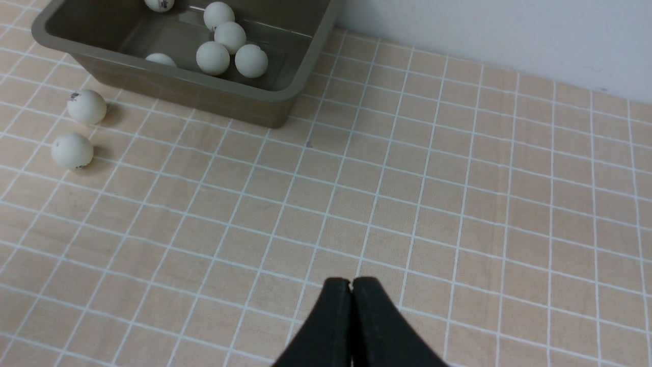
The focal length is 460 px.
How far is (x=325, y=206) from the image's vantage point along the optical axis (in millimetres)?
502

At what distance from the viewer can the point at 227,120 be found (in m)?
0.56

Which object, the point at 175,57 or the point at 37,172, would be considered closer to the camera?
the point at 37,172

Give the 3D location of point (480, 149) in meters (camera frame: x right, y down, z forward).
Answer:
(0.172, -0.051, 0.552)

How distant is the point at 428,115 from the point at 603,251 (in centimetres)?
24.5

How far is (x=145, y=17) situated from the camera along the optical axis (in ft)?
2.09

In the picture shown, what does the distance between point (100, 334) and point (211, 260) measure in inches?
4.58

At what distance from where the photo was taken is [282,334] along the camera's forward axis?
0.43 metres

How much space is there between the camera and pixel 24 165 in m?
0.51

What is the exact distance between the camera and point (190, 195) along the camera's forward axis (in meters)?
0.50

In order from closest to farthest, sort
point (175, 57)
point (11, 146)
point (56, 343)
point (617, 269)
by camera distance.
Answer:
point (56, 343), point (617, 269), point (11, 146), point (175, 57)

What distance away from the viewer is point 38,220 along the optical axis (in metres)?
0.48

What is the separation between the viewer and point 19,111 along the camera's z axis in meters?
0.55

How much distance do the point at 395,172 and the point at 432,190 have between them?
0.153 ft

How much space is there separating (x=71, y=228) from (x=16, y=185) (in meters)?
0.09

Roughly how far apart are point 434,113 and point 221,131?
0.26 meters

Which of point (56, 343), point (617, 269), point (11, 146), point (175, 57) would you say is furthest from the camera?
point (175, 57)

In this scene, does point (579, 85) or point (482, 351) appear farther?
point (579, 85)

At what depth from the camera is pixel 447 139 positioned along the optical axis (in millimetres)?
557

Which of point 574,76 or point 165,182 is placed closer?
point 165,182

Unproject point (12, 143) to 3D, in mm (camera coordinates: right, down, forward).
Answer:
(-366, -55, 523)

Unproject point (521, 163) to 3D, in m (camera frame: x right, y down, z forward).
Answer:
(0.217, -0.033, 0.544)

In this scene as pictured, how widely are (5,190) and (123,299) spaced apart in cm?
19.0
